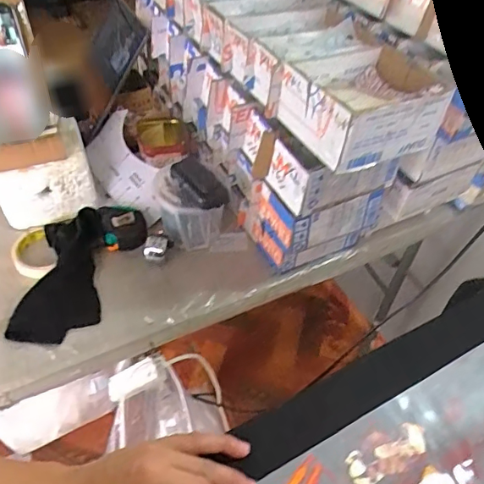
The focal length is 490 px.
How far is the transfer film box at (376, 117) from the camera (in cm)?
59.0
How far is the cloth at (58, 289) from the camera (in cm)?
72.5
